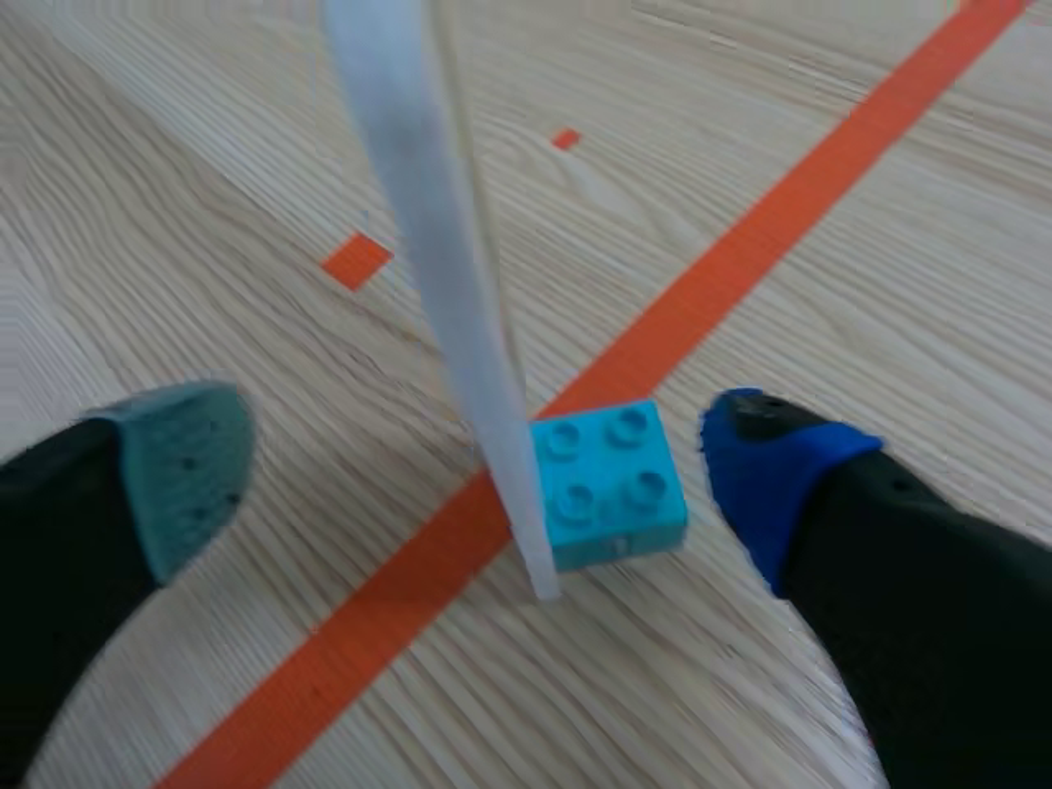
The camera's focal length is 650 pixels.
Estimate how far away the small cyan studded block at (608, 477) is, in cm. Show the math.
Real size: about 3.4 cm
Edge pixels: (595, 409), (624, 556)
Size in the image = sqrt((624 - 595)^2 + (556 - 409)^2) = 150 px
Depth = focal length * real size / size in the image = 650 * 3.4 / 150 = 14.7 cm
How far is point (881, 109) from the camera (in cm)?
22.6
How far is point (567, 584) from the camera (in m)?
0.156
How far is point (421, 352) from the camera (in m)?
0.198
